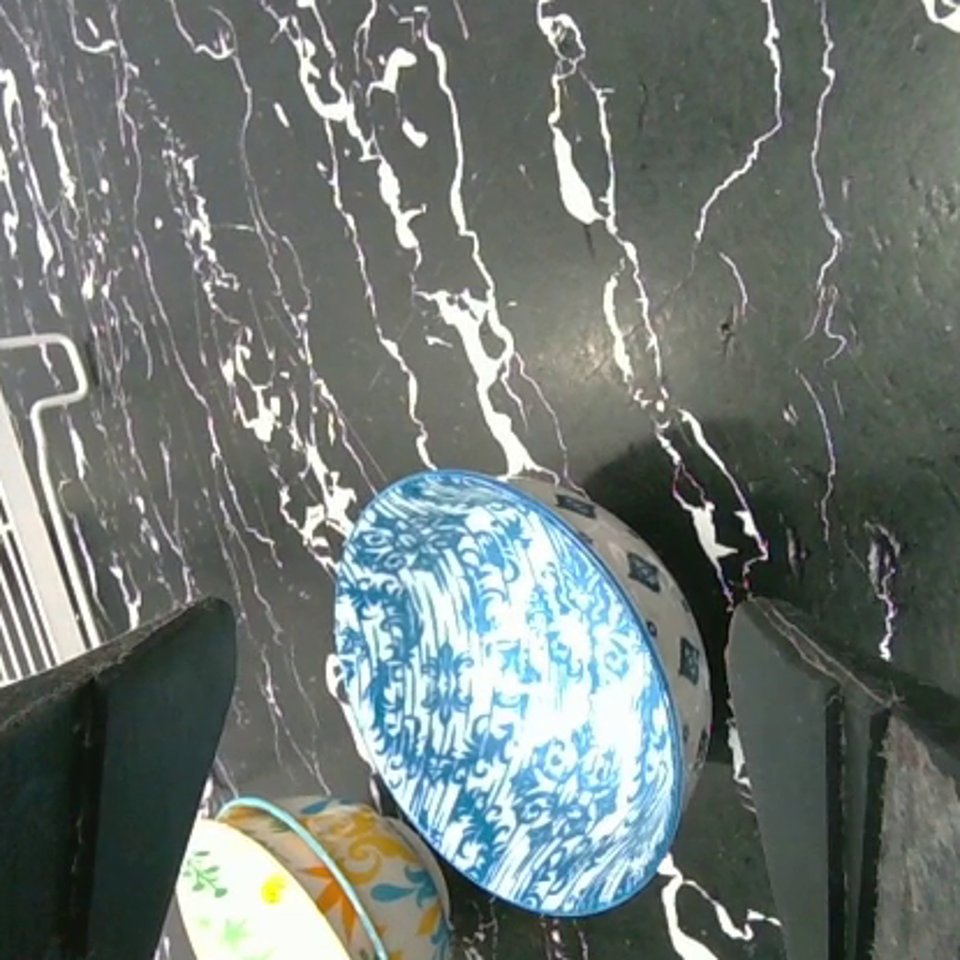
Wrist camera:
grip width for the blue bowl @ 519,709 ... 11.4 centimetres
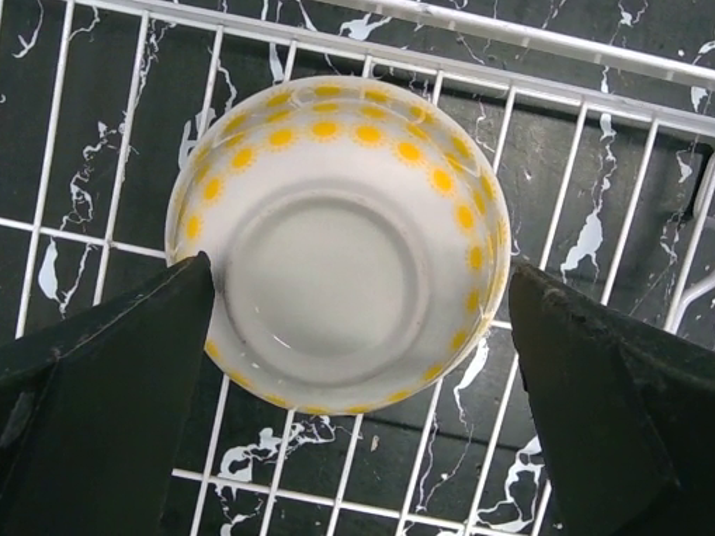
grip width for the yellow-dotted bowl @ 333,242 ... 8.7 centimetres
